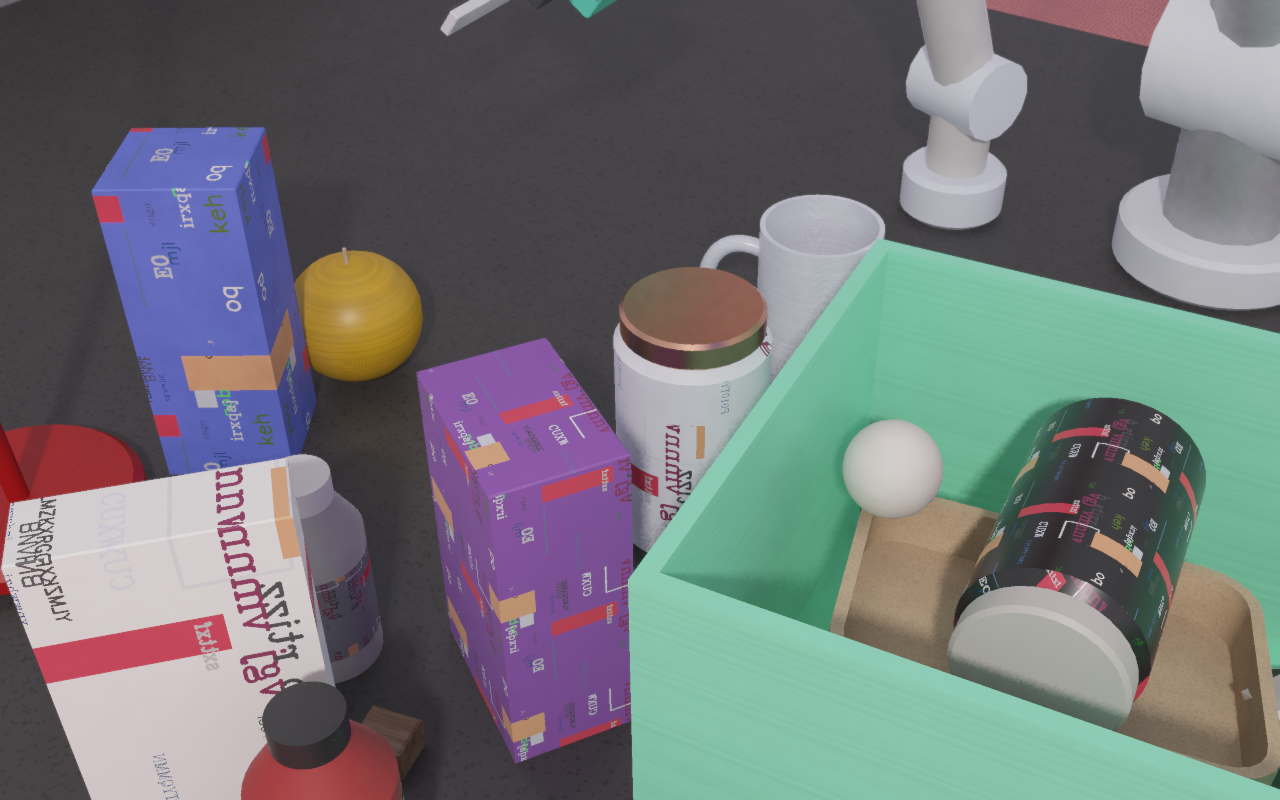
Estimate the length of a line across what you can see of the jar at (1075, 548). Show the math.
Physical span ≈ 7.1 cm
Endpoints: (996, 521), (1176, 584)
Span in the image = √((1176 − 996)² + (584 − 521)²) = 191 px
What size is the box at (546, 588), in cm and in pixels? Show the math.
Physical span ≈ 18.4 cm
Endpoints: (514, 346), (567, 743)
Span in the image = √((567 − 514)² + (743 − 346)²) = 401 px
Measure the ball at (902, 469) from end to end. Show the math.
Physical span ≈ 4.2 cm
Endpoints: (842, 469), (942, 469)
Span in the image = 942 − 842 = 100 px
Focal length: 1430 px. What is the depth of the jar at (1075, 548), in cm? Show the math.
Distance from the camera = focal length × physical span ÷ span in the image = 1430 × 7.1 ÷ 191 = 53.2 cm
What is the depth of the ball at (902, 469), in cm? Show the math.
Distance from the camera = focal length × physical span ÷ span in the image = 1430 × 4.2 ÷ 100 = 60.1 cm
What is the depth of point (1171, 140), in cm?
112.9
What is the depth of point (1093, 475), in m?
0.566
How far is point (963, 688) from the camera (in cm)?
46.3
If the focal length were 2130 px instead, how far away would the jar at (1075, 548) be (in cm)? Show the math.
Distance from the camera = focal length × physical span ÷ span in the image = 2130 × 7.1 ÷ 191 = 79.2 cm
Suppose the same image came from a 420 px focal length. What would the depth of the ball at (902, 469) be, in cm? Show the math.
Distance from the camera = focal length × physical span ÷ span in the image = 420 × 4.2 ÷ 100 = 17.6 cm
